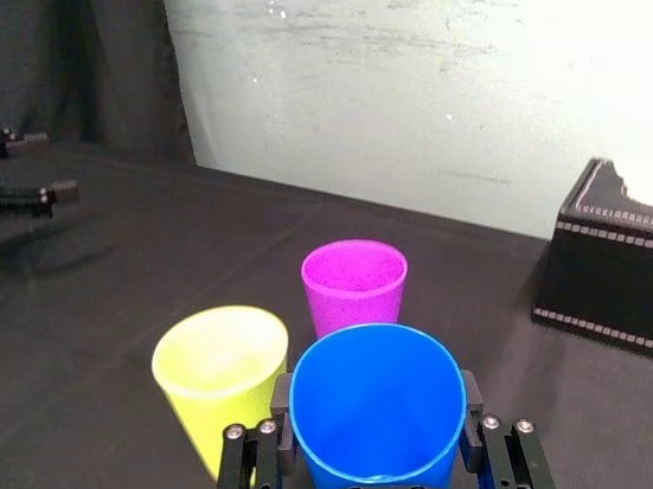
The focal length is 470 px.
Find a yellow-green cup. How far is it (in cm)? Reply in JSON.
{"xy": [219, 368], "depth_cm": 25.3}
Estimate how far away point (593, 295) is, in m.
0.326
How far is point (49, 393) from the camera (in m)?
0.314
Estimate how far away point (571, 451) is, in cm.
26.5
